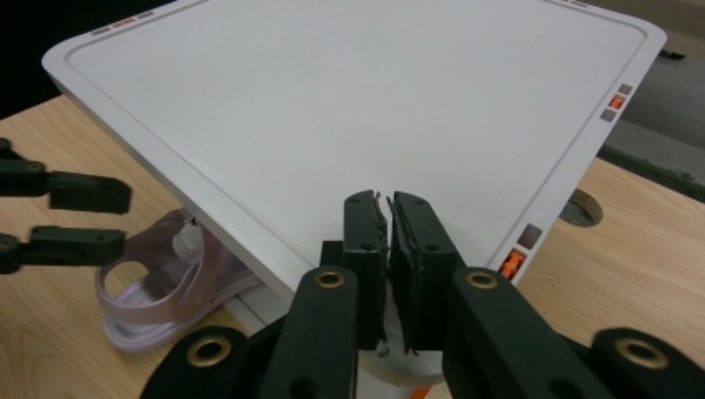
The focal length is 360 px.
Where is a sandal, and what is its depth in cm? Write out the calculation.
Pixel: (197, 276)
Edge pixels: (135, 235), (192, 322)
Span in pixels = sqrt((192 - 135)^2 + (322 - 235)^2) = 104 px
Physical span ≈ 7.3 cm
Depth = focal length * physical span / span in pixels = 360 * 7.3 / 104 = 25.3 cm
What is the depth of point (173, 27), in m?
0.205
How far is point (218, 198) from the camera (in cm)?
12.4
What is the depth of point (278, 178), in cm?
13.2
